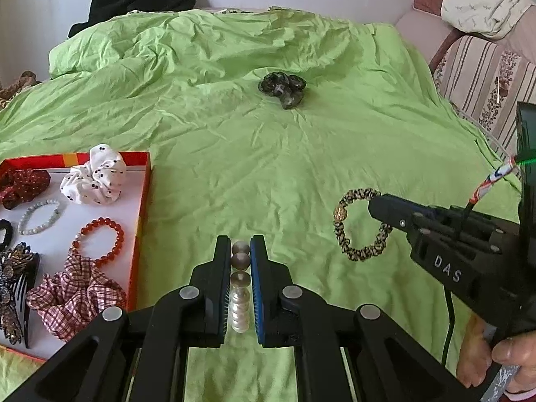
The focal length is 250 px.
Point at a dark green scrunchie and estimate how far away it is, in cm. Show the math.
Location: (282, 89)
Edges: (267, 74), (302, 100)
Size in the image = sqrt((302 - 267)^2 + (100 - 74)^2) = 44 px
Real size: about 9.0 cm
Depth = focal length * real size / size in the image = 250 * 9.0 / 44 = 51.1 cm
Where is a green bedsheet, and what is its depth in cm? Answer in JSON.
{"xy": [243, 150], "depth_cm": 38.1}
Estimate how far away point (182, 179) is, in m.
0.318
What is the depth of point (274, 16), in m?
0.545
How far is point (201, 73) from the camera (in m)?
0.560
